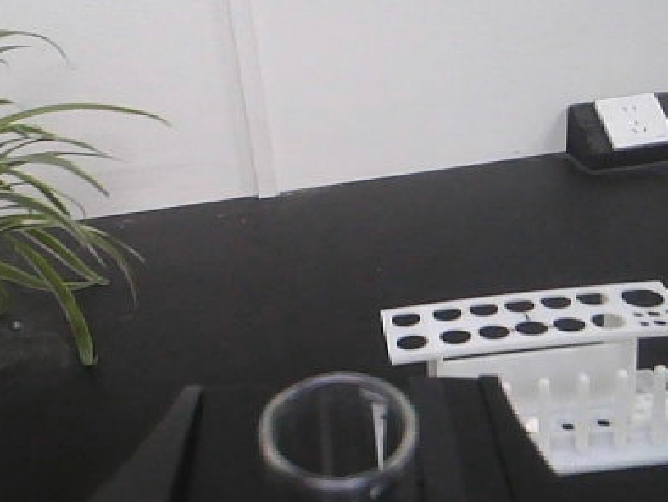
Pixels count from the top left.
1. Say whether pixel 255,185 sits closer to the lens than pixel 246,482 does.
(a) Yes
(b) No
(b)
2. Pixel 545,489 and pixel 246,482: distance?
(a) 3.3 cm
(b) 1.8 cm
(a)
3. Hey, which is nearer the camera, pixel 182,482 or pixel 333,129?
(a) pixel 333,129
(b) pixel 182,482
(b)
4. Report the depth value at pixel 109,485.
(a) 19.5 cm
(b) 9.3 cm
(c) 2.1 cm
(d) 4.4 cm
(b)
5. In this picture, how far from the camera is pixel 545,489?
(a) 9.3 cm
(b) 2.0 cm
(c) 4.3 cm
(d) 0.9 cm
(a)
